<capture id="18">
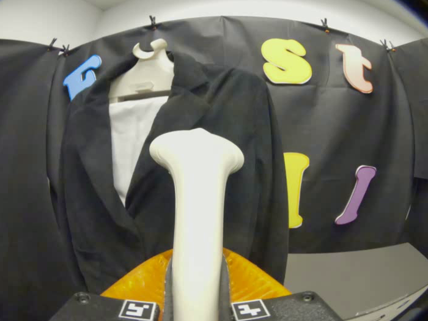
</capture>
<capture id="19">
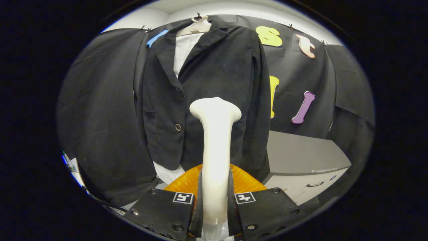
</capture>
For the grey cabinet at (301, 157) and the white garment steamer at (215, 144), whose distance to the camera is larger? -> grey cabinet
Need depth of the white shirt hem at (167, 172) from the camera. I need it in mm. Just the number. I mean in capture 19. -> 370
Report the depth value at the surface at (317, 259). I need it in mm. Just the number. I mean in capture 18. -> 425
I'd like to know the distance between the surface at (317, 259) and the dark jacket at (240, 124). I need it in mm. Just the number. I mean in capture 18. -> 470
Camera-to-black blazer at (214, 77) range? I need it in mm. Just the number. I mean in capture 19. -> 253
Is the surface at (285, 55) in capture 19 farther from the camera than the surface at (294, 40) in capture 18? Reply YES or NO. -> NO
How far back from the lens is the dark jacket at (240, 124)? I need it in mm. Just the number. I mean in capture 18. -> 285
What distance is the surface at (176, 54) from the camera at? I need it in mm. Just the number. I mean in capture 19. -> 260
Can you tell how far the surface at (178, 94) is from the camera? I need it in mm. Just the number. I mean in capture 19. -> 277
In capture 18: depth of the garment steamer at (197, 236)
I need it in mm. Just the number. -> 111
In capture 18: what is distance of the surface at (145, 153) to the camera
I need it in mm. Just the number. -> 271
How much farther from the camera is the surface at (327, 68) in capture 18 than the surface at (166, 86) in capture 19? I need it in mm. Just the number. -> 331
